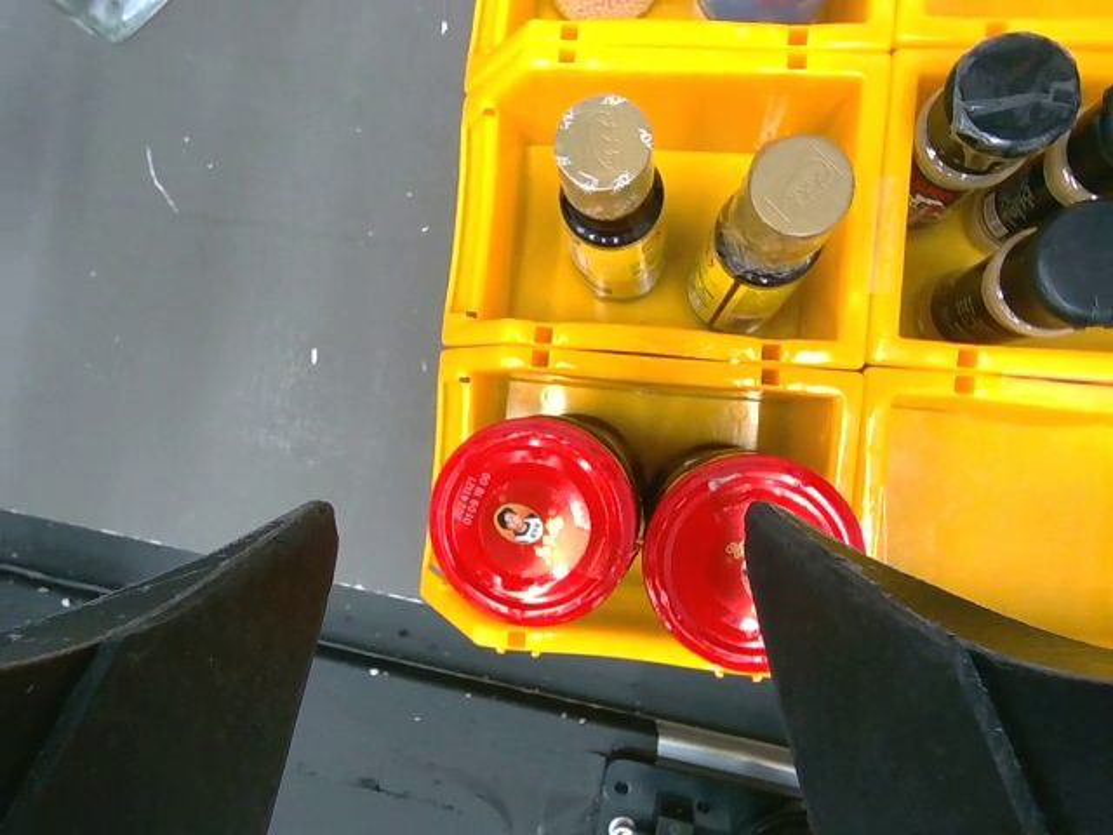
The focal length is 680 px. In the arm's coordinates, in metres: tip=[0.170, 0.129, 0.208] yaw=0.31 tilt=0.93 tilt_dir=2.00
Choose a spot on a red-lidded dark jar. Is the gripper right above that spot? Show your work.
Red-lidded dark jar: pixel (534, 512)
Spot straight below the gripper: (570, 499)
Gap right in the image ≈ -0.011 m
Gap up in the image ≈ -0.005 m
Image right, in the arm's axes = (cos(yaw), sin(yaw)) = (cos(0.31), sin(0.31)) = (0.952, 0.305)
Image up, in the arm's axes = (-sin(yaw), cos(yaw)) = (-0.305, 0.952)
Move = gap right × image right + gap up × image up = -0.011 × (0.952, 0.305) + (-0.005) × (-0.305, 0.952) = (-0.009, -0.008) m
Goal = tip + move = (0.170, 0.129) + (-0.009, -0.008) = (0.161, 0.121) m
Distance to move = √((-0.009)² + (-0.008)²) = 0.012 m
Lined up (within 0.02 m)? 0.012 < 0.02, so yes
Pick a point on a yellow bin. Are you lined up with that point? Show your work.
Yellow bin: pixel (670, 407)
Spot straight below the gripper: (570, 499)
Gap right in the image ≈ 0.034 m
Gap up in the image ≈ 0.037 m
Image right, in the arm's axes = (cos(yaw), sin(yaw)) = (cos(0.31), sin(0.31)) = (0.952, 0.305)
Image up, in the arm's axes = (-sin(yaw), cos(yaw)) = (-0.305, 0.952)
Move = gap right × image right + gap up × image up = 0.034 × (0.952, 0.305) + 0.037 × (-0.305, 0.952) = (0.021, 0.046) m
Goal = tip + move = (0.170, 0.129) + (0.021, 0.046) = (0.191, 0.175) m
Distance to move = √(0.021² + 0.046²) = 0.051 m
Lined up (within 0.02 m)? 0.051 ≥ 0.02, so no
